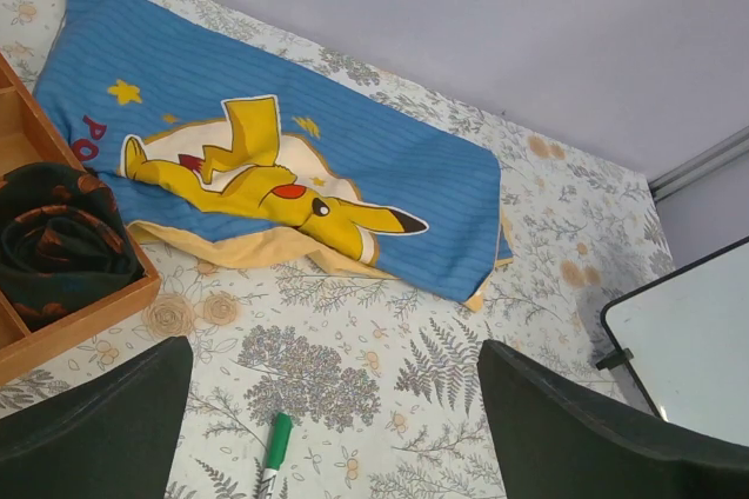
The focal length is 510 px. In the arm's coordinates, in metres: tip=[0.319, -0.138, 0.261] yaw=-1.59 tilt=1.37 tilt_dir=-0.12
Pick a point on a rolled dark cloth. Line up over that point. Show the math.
Rolled dark cloth: pixel (49, 235)
Spot straight below the gripper: (180, 462)
Gap right in the image ≈ -0.108 m
Gap up in the image ≈ 0.121 m
Image right, in the arm's axes = (cos(yaw), sin(yaw)) = (cos(-1.59), sin(-1.59)) = (-0.019, -1.000)
Image up, in the arm's axes = (-sin(yaw), cos(yaw)) = (1.000, -0.019)
Move = gap right × image right + gap up × image up = -0.108 × (-0.019, -1.000) + 0.121 × (1.000, -0.019) = (0.123, 0.106) m
Goal = tip + move = (0.319, -0.138) + (0.123, 0.106) = (0.442, -0.032) m
Distance to move = √(0.123² + 0.106²) = 0.162 m
Lined up before moving (within 0.02 m)? 0.162 ≥ 0.02, so no
